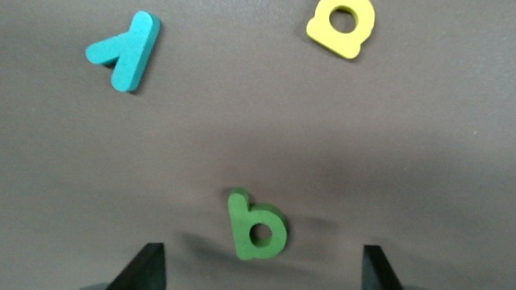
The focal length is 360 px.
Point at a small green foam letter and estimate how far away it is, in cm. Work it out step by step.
Pixel: (246, 216)
Edge pixels: (232, 226), (284, 217)
Size in the image = sqrt((284 - 232)^2 + (226 - 217)^2) = 53 px
True size: about 2.4 cm
Distance from the camera = focal length * true size / size in the image = 360 * 2.4 / 53 = 16.3 cm
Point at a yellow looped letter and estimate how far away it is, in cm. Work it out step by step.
Pixel: (348, 0)
Edge pixels: (318, 5), (369, 34)
Size in the image = sqrt((369 - 318)^2 + (34 - 5)^2) = 59 px
True size: about 2.4 cm
Distance from the camera = focal length * true size / size in the image = 360 * 2.4 / 59 = 14.6 cm
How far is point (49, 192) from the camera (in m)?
0.17
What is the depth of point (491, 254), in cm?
16.6
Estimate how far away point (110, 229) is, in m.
0.17
